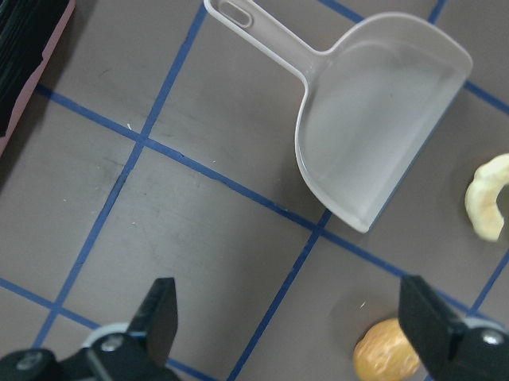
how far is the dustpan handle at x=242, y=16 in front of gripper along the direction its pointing 30.3 cm
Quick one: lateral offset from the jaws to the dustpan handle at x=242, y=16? 3.9 cm to the left
